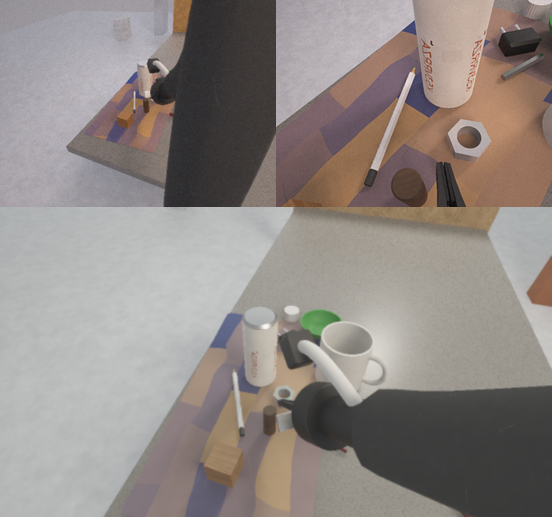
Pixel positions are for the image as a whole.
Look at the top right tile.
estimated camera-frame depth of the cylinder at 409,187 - 111 mm
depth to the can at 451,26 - 113 mm
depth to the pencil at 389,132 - 183 mm
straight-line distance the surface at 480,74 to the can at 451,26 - 118 mm
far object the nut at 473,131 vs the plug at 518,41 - the plug
